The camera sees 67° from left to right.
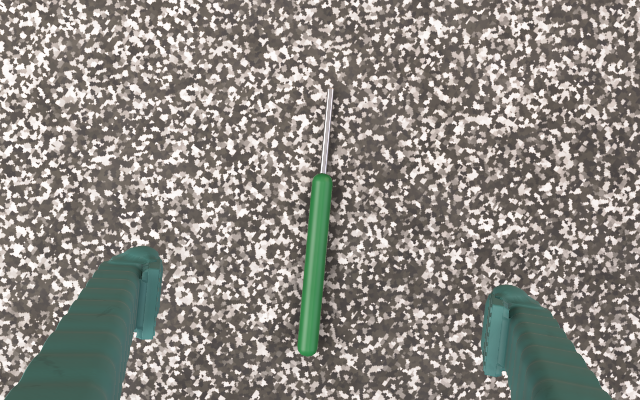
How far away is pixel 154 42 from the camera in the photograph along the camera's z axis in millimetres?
428

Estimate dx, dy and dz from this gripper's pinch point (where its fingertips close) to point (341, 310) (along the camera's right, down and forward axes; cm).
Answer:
(1.8, 3.5, 13.8)

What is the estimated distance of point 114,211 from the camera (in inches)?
17.01

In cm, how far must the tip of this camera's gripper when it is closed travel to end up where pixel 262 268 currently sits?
14.7

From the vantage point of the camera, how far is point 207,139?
0.430 meters

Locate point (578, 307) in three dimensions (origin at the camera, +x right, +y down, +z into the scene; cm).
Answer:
(23.0, 9.6, 43.4)

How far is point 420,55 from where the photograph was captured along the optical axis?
0.428 meters

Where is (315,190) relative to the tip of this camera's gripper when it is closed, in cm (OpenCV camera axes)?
(-0.5, -7.1, 11.8)

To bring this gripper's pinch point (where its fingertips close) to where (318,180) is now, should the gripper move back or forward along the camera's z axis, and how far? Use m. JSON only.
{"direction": "forward", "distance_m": 0.118}

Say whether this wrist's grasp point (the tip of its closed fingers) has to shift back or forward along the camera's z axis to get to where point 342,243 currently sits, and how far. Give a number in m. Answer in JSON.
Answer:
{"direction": "forward", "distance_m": 0.136}

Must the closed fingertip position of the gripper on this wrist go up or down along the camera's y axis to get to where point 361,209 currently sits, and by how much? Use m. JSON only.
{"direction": "up", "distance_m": 0.055}

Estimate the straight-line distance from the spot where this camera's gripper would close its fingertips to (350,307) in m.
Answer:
0.144

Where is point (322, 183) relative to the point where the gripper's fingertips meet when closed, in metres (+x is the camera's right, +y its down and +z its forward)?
(0.001, -0.077, 0.117)

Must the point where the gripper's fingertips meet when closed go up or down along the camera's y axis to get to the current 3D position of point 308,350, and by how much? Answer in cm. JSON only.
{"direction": "down", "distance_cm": 6.6}

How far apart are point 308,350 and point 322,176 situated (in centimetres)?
14.9

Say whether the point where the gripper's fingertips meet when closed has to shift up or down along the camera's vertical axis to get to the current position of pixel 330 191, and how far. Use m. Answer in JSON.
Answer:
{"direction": "up", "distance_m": 0.070}

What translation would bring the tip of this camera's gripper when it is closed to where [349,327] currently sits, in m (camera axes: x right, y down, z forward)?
(0.025, 0.051, 0.138)

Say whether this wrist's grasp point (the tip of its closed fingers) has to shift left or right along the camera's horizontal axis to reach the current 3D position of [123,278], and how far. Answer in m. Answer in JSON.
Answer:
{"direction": "left", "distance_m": 0.097}
